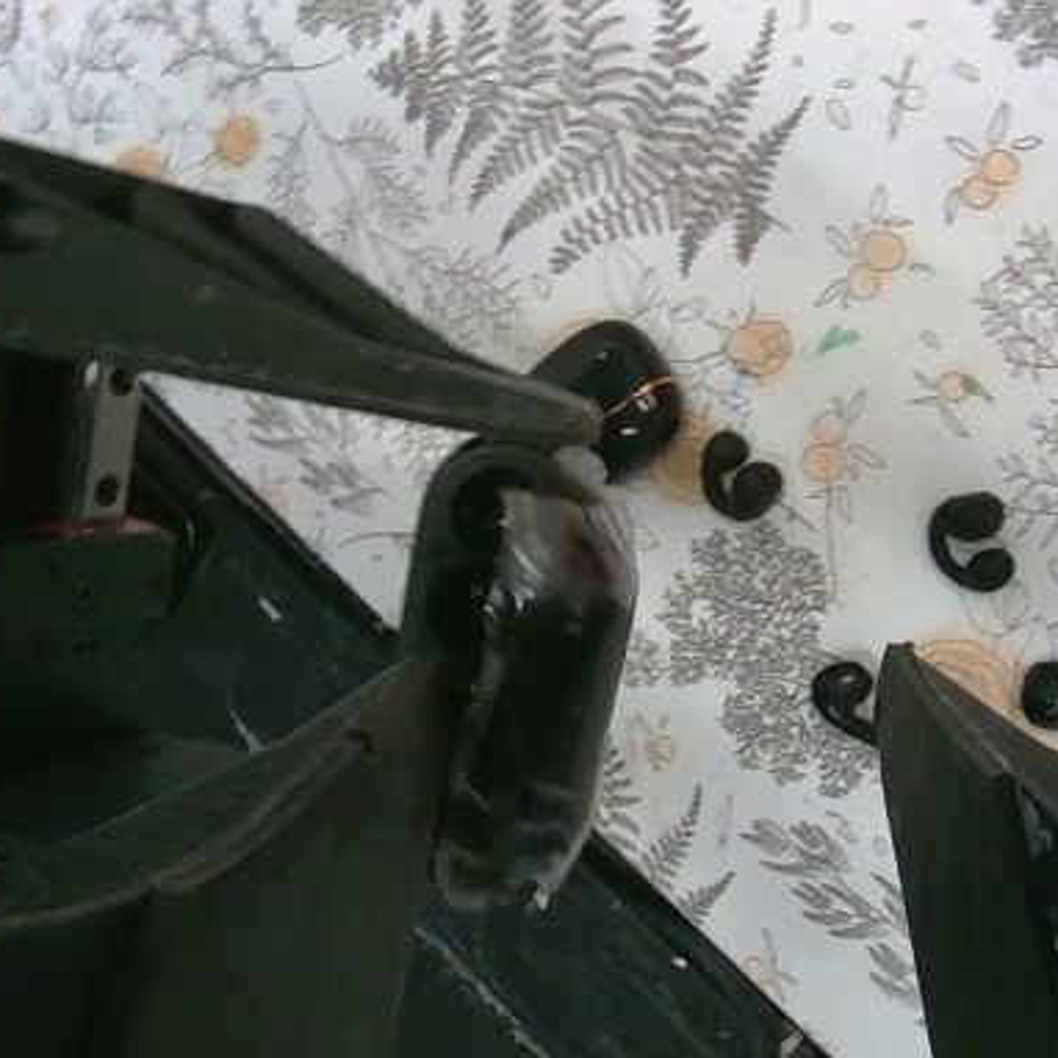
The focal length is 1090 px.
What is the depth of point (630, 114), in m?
0.332
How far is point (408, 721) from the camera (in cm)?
12.7
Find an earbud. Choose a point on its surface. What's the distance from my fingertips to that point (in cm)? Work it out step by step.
Where the fingertips would meet: at (661, 681), depth: about 14.9 cm
Earbud: at (746, 494), depth: about 31.1 cm
Ahead = object depth - fingertip depth = 31.1 - 14.9 = 16.2 cm
Right of the fingertips: about 2.3 cm
Down from the fingertips: about -3.2 cm
Total distance = sqrt(ahead^2 + right^2 + down^2) = sqrt(16.2^2 + 2.3^2 + (-3.2)^2) = 16.7 cm
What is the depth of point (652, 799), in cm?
34.3
